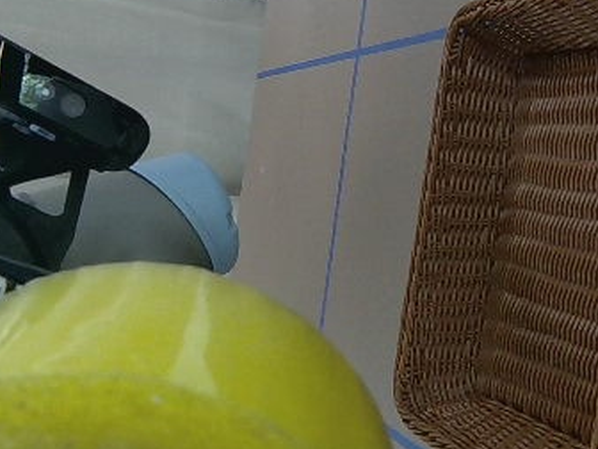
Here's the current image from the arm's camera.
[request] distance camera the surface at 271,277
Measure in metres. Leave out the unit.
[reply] 1.24
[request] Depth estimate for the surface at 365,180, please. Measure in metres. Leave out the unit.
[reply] 0.97
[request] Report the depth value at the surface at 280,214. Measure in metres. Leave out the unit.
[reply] 1.24
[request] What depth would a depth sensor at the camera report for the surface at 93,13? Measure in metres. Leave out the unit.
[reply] 1.89
